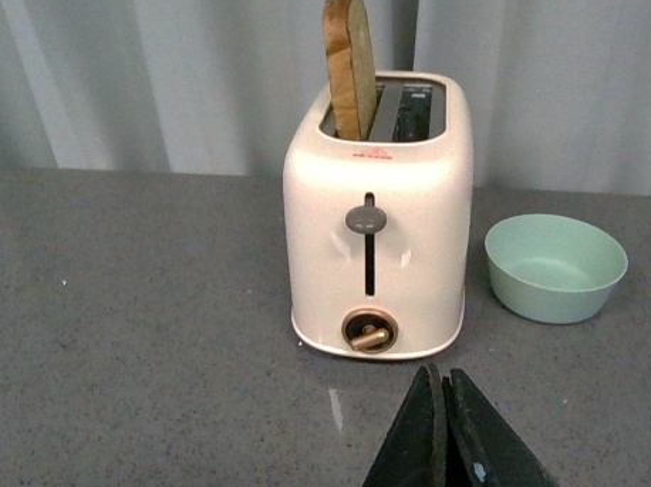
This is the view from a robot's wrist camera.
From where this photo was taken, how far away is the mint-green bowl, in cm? Somewhere near 54.1 cm.
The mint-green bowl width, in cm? Close to 11.4 cm.
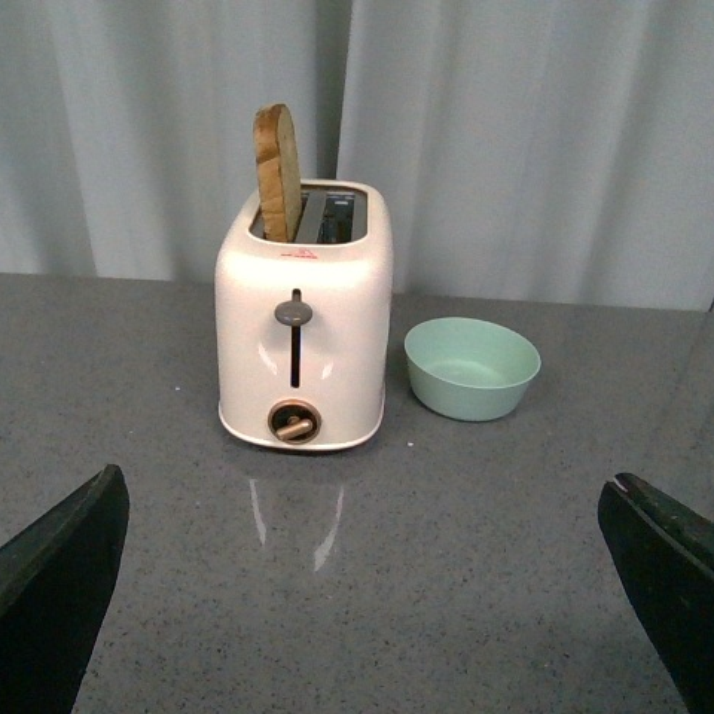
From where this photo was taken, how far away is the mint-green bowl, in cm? Somewhere near 58.3 cm.
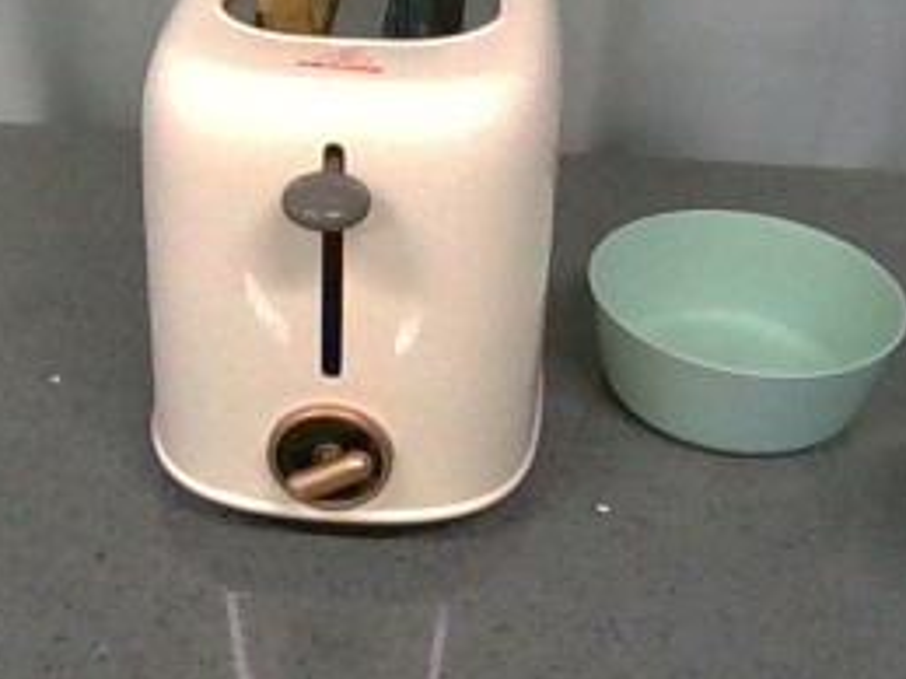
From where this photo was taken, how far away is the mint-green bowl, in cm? Somewhere near 58.4 cm.
